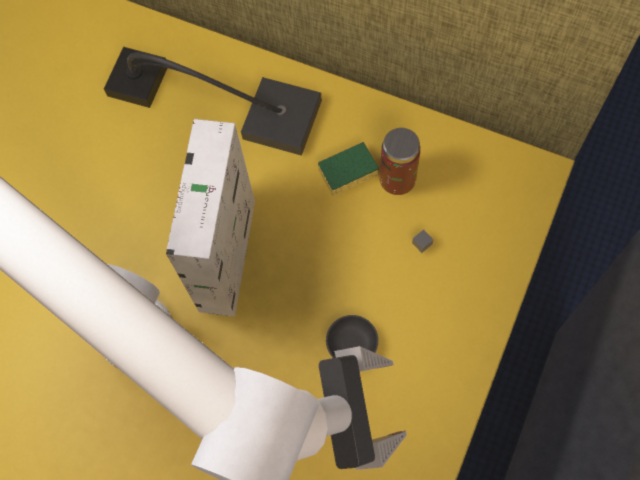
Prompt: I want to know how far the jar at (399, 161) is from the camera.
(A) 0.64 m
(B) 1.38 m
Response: (B) 1.38 m

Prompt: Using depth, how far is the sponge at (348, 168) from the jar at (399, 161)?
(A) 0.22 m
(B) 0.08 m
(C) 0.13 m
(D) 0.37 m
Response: (C) 0.13 m

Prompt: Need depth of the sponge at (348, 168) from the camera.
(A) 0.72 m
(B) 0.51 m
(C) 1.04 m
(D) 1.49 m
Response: (D) 1.49 m

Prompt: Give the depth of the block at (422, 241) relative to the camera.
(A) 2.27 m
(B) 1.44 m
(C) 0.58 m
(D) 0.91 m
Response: (B) 1.44 m

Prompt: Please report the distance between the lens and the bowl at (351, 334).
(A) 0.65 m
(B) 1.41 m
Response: (B) 1.41 m

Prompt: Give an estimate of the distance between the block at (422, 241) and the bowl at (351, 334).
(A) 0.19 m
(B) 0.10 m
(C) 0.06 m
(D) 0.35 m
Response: (A) 0.19 m

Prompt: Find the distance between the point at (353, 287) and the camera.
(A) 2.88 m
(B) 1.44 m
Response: (B) 1.44 m

